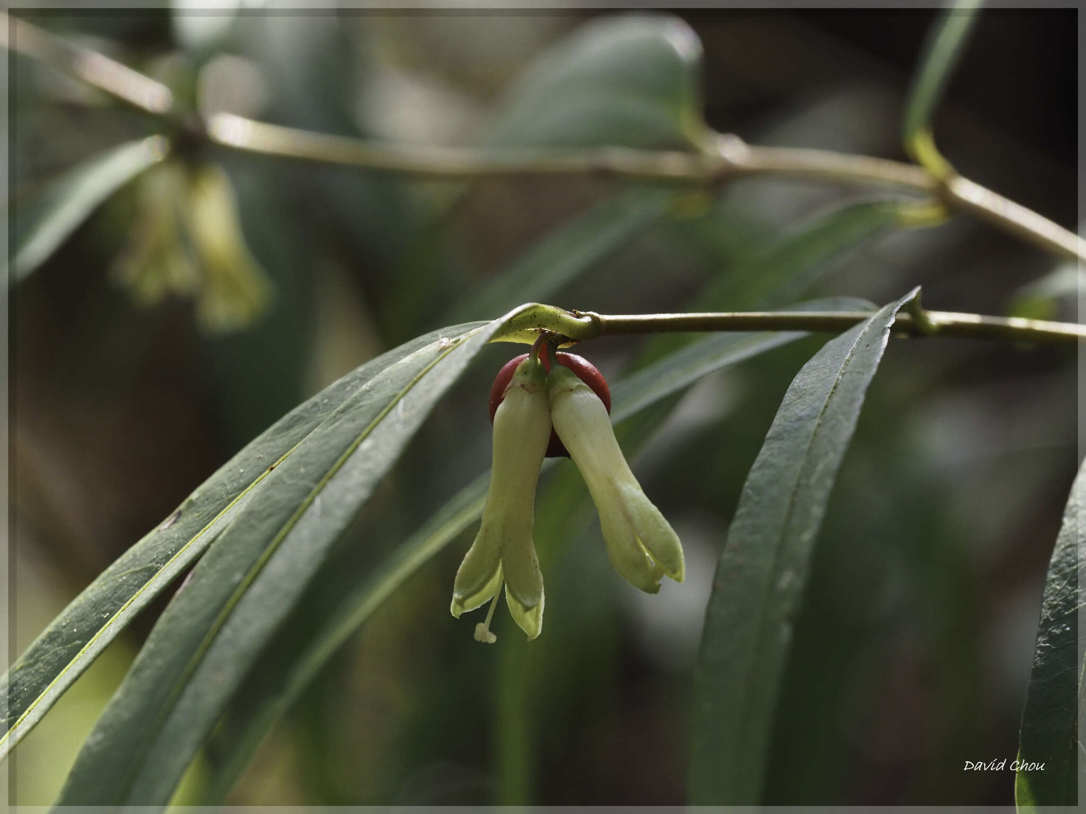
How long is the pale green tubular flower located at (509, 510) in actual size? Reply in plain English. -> End to end, the pale green tubular flower located at (509, 510) spans about 0.016 m.
